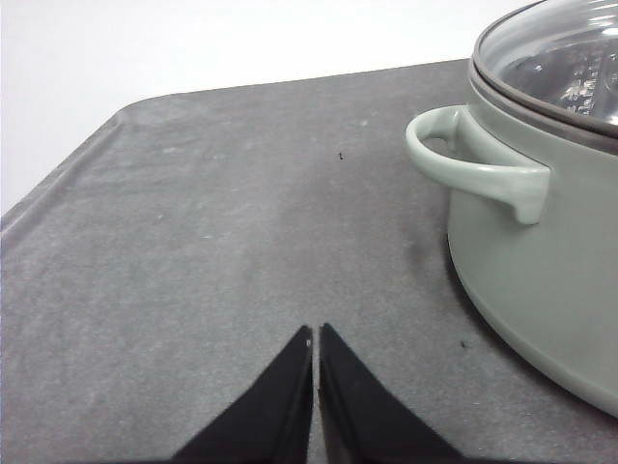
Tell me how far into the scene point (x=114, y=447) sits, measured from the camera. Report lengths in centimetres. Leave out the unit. 23.0
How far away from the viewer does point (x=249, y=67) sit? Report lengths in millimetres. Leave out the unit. 691
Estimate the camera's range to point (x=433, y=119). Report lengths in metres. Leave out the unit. 0.215
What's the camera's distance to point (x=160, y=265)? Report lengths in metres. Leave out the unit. 0.353
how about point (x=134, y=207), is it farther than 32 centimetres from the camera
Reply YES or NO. YES
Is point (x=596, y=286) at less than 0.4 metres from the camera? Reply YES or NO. YES
